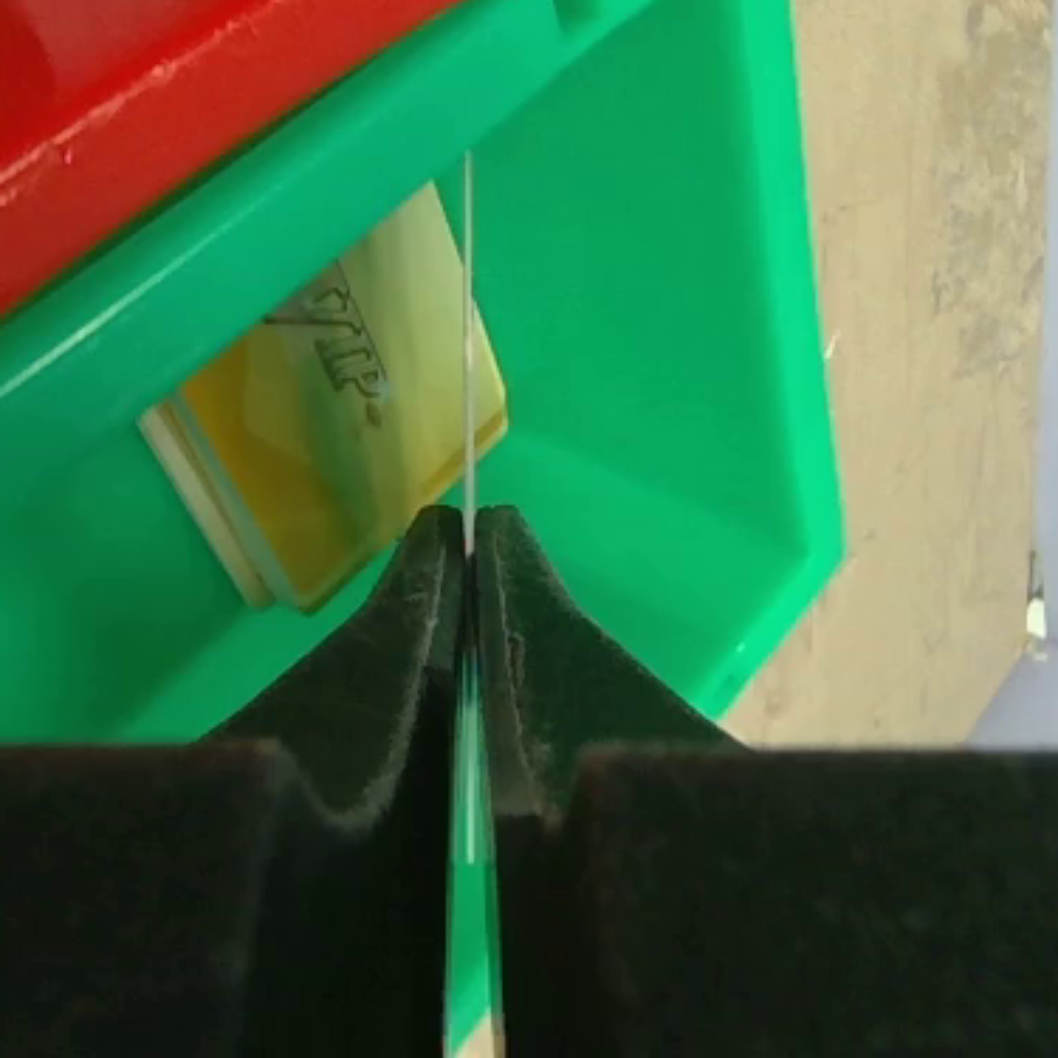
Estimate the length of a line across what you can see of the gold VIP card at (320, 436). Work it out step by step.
Actual span ≈ 5.6 cm
Endpoints: (204, 532), (464, 320)
Span in pixels = sqrt((464 - 204)^2 + (532 - 320)^2) = 335 px
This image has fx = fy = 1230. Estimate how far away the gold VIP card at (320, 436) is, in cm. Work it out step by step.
Distance from the camera = focal length * actual span / span in pixels = 1230 * 5.6 / 335 = 20.6 cm
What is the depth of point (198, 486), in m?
0.19
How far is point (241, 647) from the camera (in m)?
0.21
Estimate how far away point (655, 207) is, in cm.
16.5
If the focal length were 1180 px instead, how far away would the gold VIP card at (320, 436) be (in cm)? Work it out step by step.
Distance from the camera = focal length * actual span / span in pixels = 1180 * 5.6 / 335 = 19.7 cm
